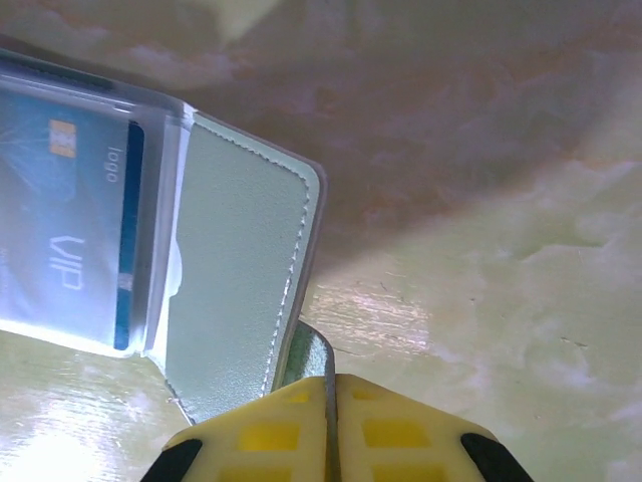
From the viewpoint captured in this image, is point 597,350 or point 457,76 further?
point 597,350

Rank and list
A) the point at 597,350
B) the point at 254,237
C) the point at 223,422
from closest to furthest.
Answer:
the point at 223,422
the point at 254,237
the point at 597,350

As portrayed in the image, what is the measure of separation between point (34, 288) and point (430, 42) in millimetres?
161

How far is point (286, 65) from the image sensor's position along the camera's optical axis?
125mm

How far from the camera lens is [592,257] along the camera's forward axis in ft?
0.44

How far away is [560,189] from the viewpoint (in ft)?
0.42

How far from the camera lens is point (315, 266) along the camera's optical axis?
0.15 meters

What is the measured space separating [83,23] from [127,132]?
0.04m

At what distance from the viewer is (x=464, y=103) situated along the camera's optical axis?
123mm

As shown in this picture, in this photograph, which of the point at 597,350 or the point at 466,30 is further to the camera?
the point at 597,350

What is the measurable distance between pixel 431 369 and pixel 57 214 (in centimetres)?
14.7

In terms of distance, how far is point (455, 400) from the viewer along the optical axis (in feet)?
0.52

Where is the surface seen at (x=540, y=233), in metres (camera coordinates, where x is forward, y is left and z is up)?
(0.133, -0.074, 0.003)

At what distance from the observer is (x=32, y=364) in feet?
0.57

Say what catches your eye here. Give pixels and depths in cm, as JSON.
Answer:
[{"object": "holder", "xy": [241, 251], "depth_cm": 12.1}, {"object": "card", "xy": [70, 211], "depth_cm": 13.0}]

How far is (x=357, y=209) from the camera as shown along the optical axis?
0.14m

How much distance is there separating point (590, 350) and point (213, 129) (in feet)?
0.51

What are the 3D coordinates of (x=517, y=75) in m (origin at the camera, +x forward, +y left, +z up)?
(0.119, -0.060, 0.051)
